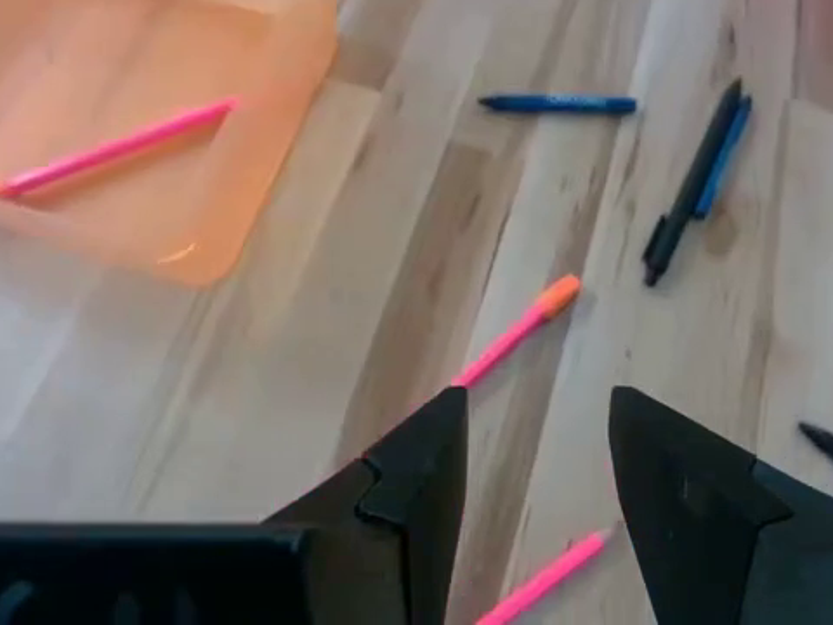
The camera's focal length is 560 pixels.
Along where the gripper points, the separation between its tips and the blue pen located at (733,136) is 23.3 cm.
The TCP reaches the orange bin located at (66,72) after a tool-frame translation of 24.9 cm left, 7.8 cm up and 23.8 cm forward.
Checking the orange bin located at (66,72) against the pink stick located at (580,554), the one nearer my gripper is the pink stick.
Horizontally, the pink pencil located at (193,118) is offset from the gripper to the left.
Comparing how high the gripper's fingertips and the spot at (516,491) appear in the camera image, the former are higher.
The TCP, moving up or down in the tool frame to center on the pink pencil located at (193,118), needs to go 5.4 cm up.
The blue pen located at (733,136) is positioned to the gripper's right.
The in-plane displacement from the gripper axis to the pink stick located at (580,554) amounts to 2.5 cm right and 12.2 cm down.
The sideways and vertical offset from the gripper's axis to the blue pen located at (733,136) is 12.1 cm right and 4.4 cm up.
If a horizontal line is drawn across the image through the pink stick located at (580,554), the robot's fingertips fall above it.
